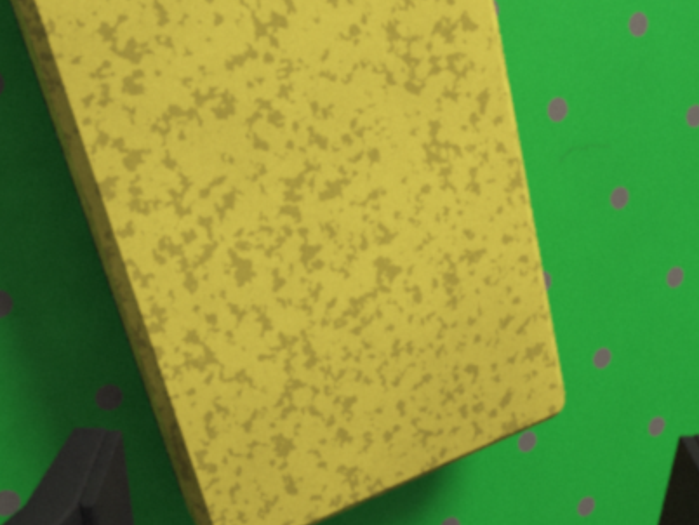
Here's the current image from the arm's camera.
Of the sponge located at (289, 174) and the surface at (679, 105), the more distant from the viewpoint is the surface at (679, 105).
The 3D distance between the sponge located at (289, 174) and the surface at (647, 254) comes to 99 millimetres.
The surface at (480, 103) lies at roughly 142 millimetres from the camera.
